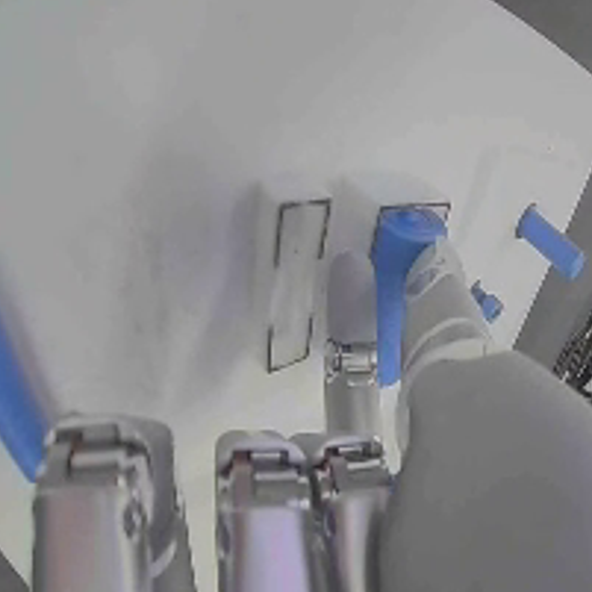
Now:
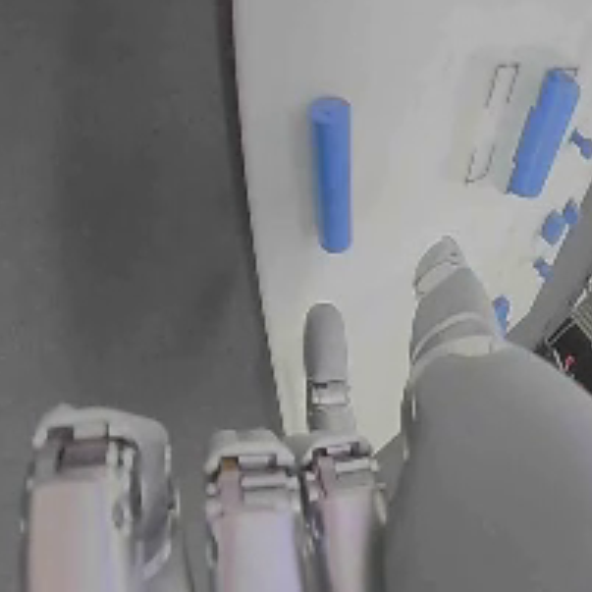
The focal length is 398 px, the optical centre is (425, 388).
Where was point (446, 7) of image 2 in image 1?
[177, 126]
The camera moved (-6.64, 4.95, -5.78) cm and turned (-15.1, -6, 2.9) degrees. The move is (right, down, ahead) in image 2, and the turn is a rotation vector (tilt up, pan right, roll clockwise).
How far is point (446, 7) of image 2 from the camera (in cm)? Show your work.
Match in image 1: (177, 126)
Lens distortion: too large to triangulate
Estimated depth ≈ 12.9 cm
